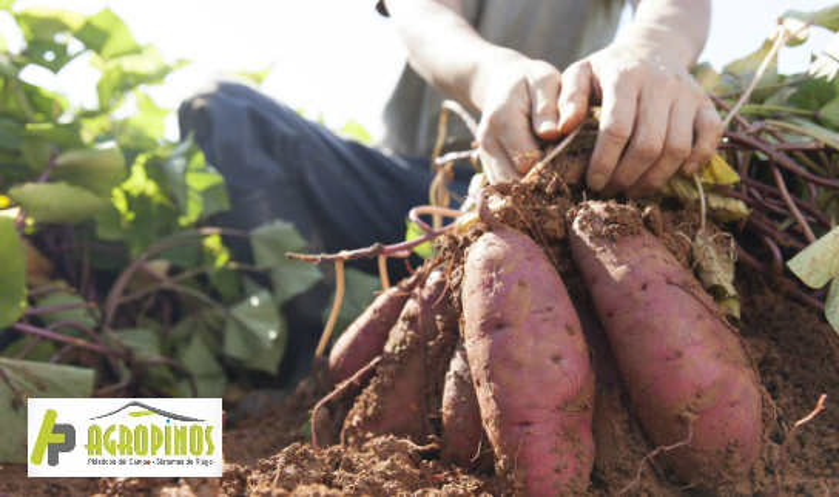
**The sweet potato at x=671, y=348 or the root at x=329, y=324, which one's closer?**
the sweet potato

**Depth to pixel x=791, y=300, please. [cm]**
61.2 centimetres

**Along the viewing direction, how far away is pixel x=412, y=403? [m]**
0.562 metres

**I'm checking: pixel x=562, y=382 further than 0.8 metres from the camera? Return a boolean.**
false

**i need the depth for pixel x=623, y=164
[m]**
0.549 metres

